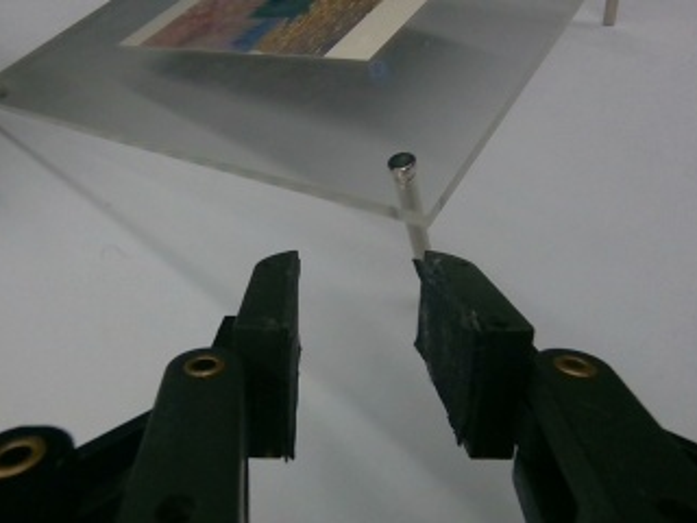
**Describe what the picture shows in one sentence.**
A two-fingered gripper reaches toward a metal pin at the corner of a transparent panel, which has a colourful picture on it and stands above a white surface.

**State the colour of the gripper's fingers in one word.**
Black

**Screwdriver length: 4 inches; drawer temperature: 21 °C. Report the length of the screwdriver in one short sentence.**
The screwdriver is 4 inches long.

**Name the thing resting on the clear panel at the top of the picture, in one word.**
Picture

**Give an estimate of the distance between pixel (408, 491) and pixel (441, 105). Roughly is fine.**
19 cm or so.

